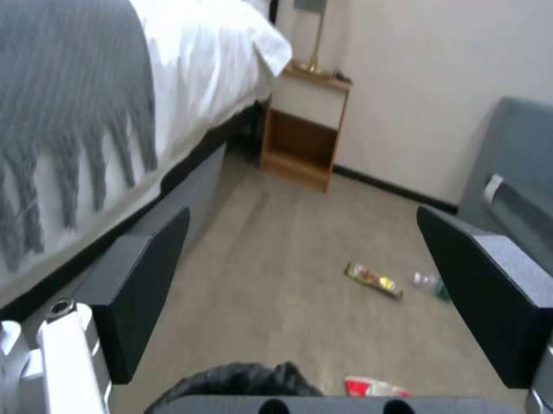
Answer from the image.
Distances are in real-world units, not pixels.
- How far is the spot at pixel <245, 202> to the spot at pixel <268, 386>? Roughly is fine.
- 0.98m
- Do you think the spot at pixel <188, 179> or the spot at pixel <245, 202> is closer to the camera?
- The spot at pixel <188, 179>
- Is the spot at pixel <328, 141> less than 0.79m from the camera? (yes/no)
- No
- Where along the depth axis is the spot at pixel <268, 386>, counting from the camera? Roughly is fine.
- 0.33m
- What's the length of the vector from the spot at pixel <328, 141> to the spot at pixel <530, 109>? Roughly is fine.
- 1.01m
- Please tell me the depth of the spot at pixel <311, 313> as seen from the camera. Roughly is fine.
- 0.86m
